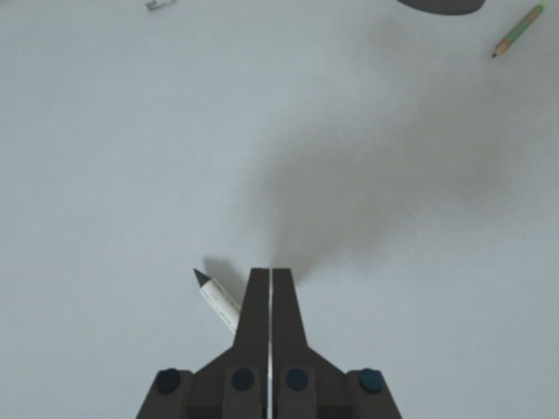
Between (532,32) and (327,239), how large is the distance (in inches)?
11.56

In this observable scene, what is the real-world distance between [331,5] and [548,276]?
273 millimetres

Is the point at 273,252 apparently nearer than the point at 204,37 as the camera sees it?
Yes

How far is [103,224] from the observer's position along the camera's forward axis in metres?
0.12

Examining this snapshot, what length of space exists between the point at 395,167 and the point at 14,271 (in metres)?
0.20

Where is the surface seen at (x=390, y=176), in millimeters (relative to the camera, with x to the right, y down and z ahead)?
(64, -19, 147)

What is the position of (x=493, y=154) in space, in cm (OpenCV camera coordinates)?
(13.3, -3.4, 15.9)

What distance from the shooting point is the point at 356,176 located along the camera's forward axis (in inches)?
5.75

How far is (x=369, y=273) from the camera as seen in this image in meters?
0.12

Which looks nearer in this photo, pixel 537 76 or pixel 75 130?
pixel 75 130

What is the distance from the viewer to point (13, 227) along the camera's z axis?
0.397ft

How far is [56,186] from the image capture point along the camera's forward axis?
13.3 cm

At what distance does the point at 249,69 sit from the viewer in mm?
191

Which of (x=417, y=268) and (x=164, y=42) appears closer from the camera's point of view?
(x=417, y=268)

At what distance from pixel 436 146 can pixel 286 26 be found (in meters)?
0.17

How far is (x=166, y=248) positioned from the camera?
120 millimetres

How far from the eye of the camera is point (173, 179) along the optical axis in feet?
0.46

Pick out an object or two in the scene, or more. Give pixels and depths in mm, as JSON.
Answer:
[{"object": "pencil", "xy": [519, 29], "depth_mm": 221}, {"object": "bolt", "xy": [158, 2], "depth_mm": 224}]
